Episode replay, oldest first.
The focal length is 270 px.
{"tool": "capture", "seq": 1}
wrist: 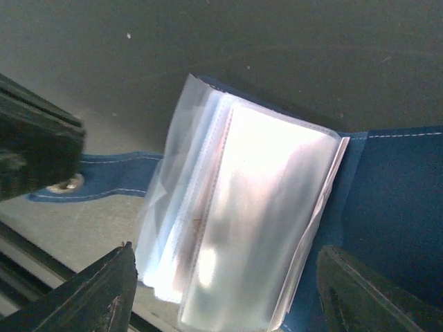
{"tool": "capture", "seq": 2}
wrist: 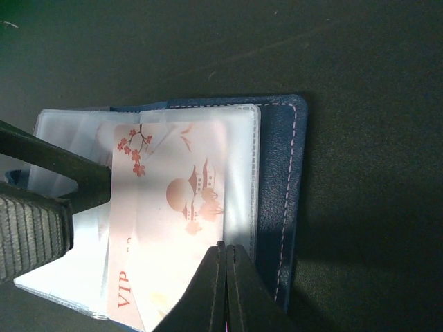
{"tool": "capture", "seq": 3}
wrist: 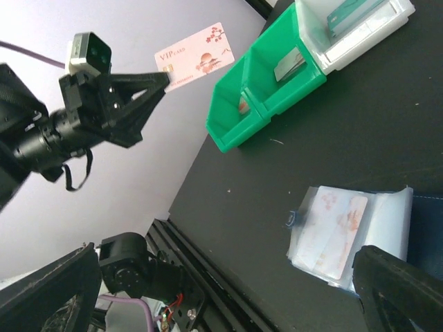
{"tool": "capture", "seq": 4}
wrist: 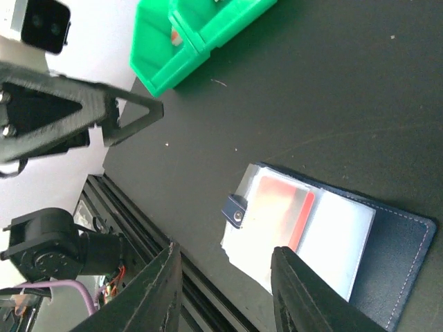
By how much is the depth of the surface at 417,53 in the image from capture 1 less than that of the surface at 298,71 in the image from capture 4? 0.140 m
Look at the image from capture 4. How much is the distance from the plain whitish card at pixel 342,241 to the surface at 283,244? 0.049 m
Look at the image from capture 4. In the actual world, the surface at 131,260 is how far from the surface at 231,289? 0.193 m
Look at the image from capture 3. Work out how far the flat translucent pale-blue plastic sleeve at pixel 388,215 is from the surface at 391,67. 0.204 m
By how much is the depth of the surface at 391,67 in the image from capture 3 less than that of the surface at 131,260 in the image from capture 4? 0.068 m
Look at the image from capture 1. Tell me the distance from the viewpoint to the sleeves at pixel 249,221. 0.122 m
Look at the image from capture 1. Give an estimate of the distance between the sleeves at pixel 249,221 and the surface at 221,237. 0.014 m
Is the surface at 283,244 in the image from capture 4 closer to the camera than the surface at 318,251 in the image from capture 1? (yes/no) No
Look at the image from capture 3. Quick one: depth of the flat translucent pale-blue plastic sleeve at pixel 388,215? 0.231 m
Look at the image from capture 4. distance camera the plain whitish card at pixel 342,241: 0.193 m
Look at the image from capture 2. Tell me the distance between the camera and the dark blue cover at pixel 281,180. 0.093 m
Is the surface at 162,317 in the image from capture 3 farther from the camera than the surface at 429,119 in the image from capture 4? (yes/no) Yes
